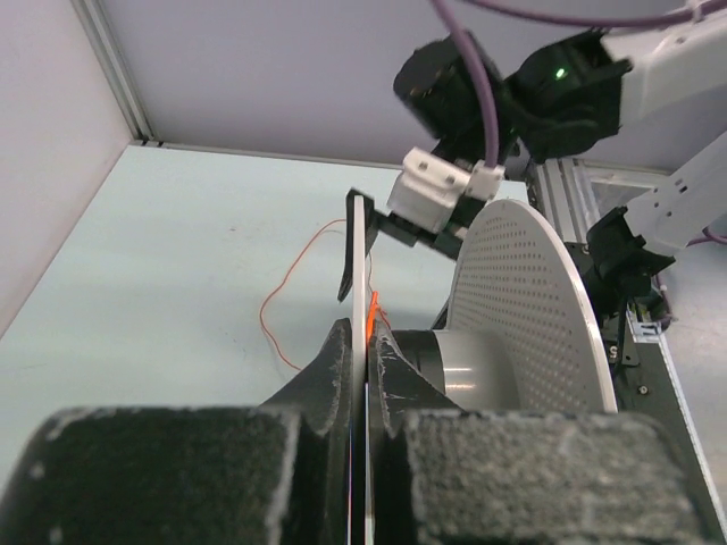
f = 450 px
Tell me the distance from the camera to the surface at (554, 395). A rough figure will do. Say it as you would aloud. -> Thirteen centimetres
Say the depth of the surface at (667, 157). A rough figure will do. Say it as you would aloud. -> Seventy-eight centimetres
I need the depth offset of the surface at (607, 158) relative to the surface at (331, 367), please. A rough figure will do. Say it as you would aloud. -> Sixty-nine centimetres
Does the surface at (529, 182) or the surface at (250, 26) sit farther from the camera? -> The surface at (529, 182)
